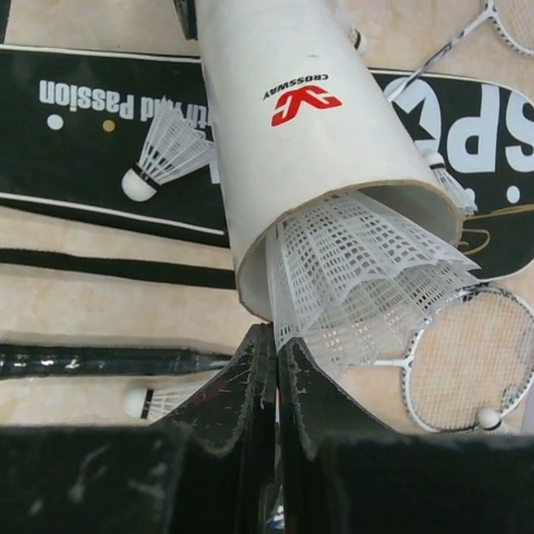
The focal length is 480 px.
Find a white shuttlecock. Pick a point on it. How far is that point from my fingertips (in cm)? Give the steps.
Where the fingertips would meet: pixel (275, 337), depth ≈ 14.9 cm
White shuttlecock: pixel (178, 150), depth ≈ 36.6 cm
Ahead = object depth - fingertip depth = 36.6 - 14.9 = 21.7 cm
Right of the fingertips ≈ -8.0 cm
Down from the fingertips ≈ -11.2 cm
Total distance = √(ahead² + right² + down²) = √(21.7² + (-8.0)² + (-11.2)²) = 25.7 cm
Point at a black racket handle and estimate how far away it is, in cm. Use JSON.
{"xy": [21, 361], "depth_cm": 36.3}
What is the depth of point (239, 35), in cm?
16.7
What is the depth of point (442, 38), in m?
0.546
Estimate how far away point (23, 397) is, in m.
0.387
